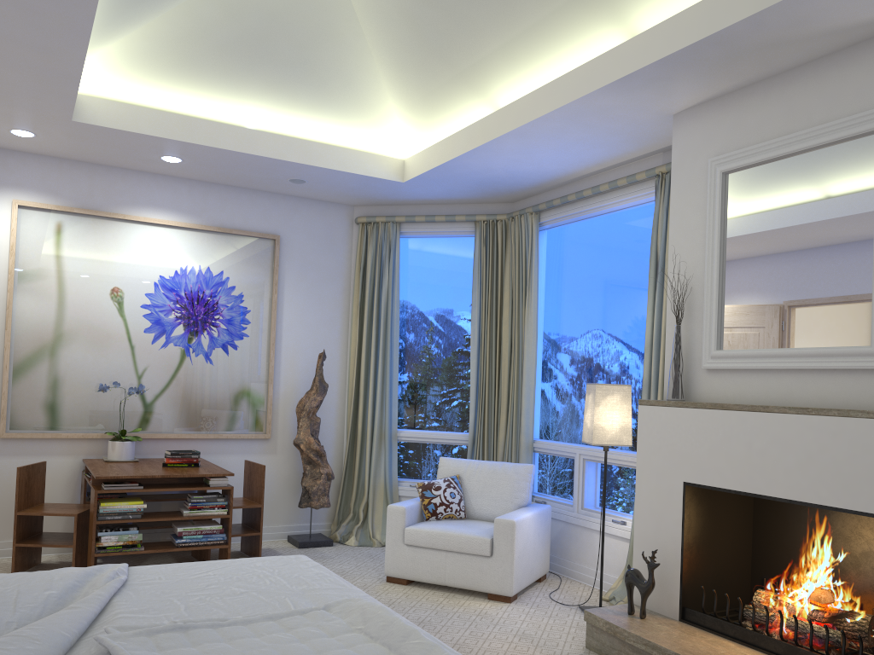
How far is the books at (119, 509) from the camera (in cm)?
418.6
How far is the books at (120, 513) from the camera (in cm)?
417.8
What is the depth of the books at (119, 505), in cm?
420.2
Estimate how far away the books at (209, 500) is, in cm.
442.1
